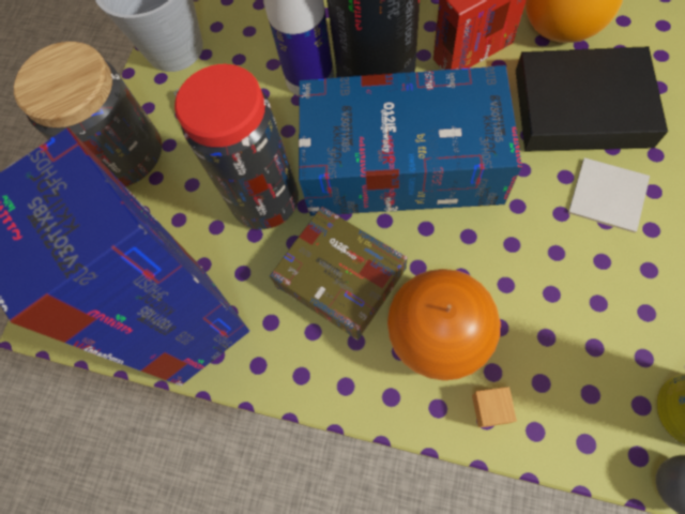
Quick one: the box located at (104, 268) or the cube located at (493, 407), which is farther out from the camera? Tell me briefly. Probably the cube.
Is the camera more than 20 inches away from point (197, 142)? Write 1 for yes and 0 for no. 0
Please report the distance between the lens and point (208, 107). [inches] Tell me briefly. I'd say 13.8 inches.
Camera-to-jar located at (238, 144) range? [inches] Tell me briefly. Somewhere near 14.1 inches.
